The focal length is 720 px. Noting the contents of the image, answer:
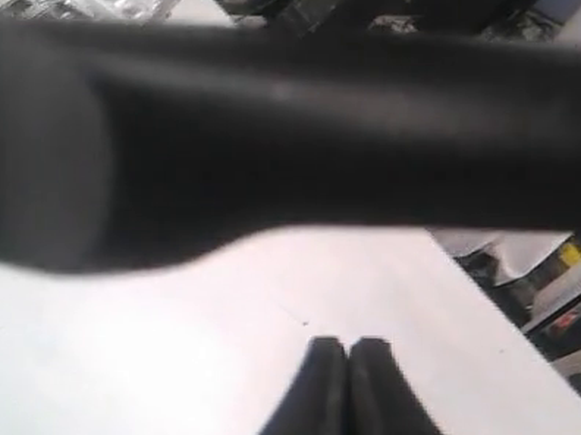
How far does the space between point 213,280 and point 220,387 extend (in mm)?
63

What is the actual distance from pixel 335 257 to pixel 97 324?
0.191 metres

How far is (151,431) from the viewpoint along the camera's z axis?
0.927 ft

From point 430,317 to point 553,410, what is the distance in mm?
115

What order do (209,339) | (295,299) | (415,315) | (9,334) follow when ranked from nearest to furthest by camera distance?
(9,334) → (209,339) → (295,299) → (415,315)

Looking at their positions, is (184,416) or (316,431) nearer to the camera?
(316,431)

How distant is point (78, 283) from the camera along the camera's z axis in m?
0.310

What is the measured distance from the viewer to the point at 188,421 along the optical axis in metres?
0.297

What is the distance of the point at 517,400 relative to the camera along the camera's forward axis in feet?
1.569

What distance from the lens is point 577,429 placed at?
50.5 cm

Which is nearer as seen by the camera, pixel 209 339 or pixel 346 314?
pixel 209 339

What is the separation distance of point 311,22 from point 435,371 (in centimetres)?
215.9

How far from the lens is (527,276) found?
2444mm

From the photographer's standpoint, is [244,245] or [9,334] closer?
[9,334]

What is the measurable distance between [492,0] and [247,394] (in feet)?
11.627

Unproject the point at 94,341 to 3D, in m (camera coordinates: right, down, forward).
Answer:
(-0.077, 0.049, 0.295)

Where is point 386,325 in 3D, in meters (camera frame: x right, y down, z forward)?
(0.059, 0.066, 0.439)

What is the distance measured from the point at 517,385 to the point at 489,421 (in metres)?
0.064

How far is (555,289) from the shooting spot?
2448 mm

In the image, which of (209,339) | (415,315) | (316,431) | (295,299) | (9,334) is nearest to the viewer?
(316,431)

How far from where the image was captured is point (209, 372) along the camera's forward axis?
321 millimetres

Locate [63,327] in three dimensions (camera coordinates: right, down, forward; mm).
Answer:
(-88, 43, 291)

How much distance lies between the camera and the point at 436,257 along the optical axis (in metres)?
0.556
